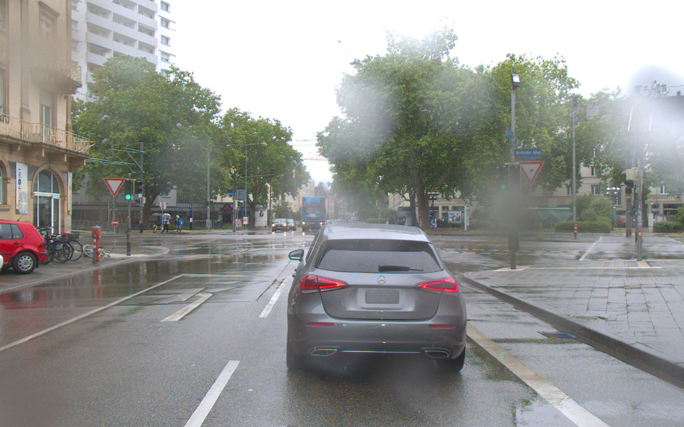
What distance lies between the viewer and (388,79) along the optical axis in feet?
202

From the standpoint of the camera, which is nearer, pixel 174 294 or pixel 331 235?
pixel 331 235

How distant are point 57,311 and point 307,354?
748cm

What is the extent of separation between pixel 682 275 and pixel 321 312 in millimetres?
12326

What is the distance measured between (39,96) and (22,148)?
11.7ft

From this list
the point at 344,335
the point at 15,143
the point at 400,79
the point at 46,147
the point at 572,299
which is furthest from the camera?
the point at 400,79

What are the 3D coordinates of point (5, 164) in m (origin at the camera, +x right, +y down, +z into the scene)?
(-14.68, -2.06, 28.23)

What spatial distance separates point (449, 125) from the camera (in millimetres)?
58768

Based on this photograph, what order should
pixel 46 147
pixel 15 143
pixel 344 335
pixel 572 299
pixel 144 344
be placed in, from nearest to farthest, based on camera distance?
pixel 344 335 → pixel 144 344 → pixel 572 299 → pixel 15 143 → pixel 46 147

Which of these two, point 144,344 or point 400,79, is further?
point 400,79

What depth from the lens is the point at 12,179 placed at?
2874cm

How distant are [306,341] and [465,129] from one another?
59261 mm

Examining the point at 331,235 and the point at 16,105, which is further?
the point at 16,105

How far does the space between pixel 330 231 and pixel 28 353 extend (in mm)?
4165

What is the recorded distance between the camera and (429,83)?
61.3 metres

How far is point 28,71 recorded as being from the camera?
3057cm

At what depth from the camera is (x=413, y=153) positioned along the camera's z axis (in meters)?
67.8

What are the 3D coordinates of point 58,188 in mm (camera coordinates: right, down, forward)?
(-15190, -1286, 34596)

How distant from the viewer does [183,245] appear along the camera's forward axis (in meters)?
56.3

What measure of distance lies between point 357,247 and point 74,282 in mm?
19100

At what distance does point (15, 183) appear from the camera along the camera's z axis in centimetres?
2919

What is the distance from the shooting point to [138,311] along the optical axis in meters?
11.0

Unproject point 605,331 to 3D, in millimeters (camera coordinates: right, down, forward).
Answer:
(3384, 1448, 8257)
